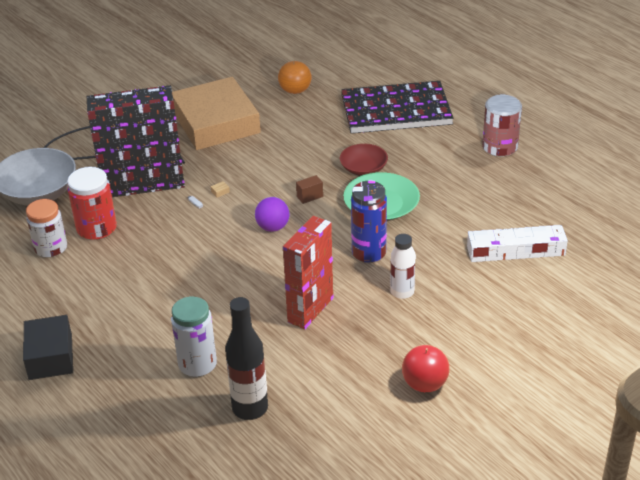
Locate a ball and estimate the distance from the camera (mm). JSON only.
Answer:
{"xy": [272, 214], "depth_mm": 2196}

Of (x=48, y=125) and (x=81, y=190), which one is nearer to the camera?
(x=81, y=190)

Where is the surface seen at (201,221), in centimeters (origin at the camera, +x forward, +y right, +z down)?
(227.2, -23.2, -3.6)

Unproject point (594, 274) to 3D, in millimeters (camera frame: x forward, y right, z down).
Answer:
(2121, 502, 63)

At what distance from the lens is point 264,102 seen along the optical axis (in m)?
2.587

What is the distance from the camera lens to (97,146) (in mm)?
2254

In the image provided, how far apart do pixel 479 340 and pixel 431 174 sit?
0.480 m

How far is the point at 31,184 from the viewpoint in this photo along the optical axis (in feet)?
7.787

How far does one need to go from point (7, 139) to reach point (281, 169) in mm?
611

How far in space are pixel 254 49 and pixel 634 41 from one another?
0.900 metres

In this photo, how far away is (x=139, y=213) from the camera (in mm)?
2297

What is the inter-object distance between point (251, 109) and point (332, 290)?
22.33 inches

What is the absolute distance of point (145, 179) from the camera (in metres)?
2.325

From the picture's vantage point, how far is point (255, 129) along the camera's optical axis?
248.5 cm

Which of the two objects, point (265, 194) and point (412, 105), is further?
point (412, 105)

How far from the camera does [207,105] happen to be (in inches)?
98.07

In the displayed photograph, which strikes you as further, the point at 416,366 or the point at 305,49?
the point at 305,49

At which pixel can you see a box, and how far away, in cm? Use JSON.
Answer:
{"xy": [215, 113], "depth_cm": 246.7}

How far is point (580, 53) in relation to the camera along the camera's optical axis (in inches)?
106.54
